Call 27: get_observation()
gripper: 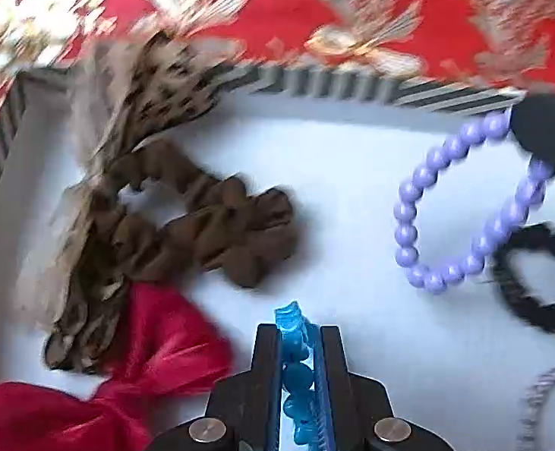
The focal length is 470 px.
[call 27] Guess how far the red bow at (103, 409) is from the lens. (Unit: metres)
Maybe 0.141 meters.

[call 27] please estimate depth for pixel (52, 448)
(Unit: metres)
The camera is 0.130 meters from pixel (52, 448).

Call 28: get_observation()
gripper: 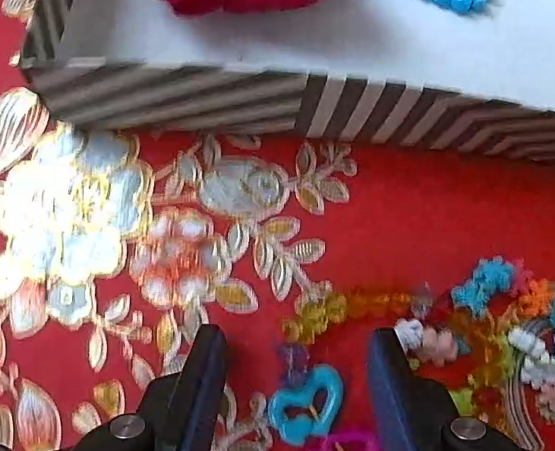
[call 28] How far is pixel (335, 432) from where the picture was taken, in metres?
Roughly 0.124 meters.

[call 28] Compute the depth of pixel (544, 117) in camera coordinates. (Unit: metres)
It's about 0.118 meters away.

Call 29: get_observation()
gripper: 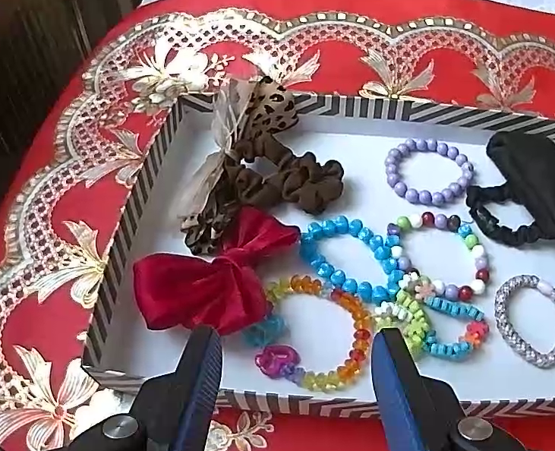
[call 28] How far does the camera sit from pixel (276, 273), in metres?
About 0.136 meters from the camera.

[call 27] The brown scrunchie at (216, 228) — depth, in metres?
I'd say 0.176 meters.

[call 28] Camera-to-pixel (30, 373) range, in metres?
Looks like 0.121 meters.

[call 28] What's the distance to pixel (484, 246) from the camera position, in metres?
0.145 meters.

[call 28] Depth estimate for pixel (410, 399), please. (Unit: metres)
Somewhere near 0.088 meters.

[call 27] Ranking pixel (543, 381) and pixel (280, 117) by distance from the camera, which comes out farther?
Pixel (280, 117) is further.

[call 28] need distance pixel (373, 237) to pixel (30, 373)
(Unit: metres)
Somewhere around 0.113 meters.

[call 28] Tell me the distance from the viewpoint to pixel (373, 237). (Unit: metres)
Depth: 0.142 meters.

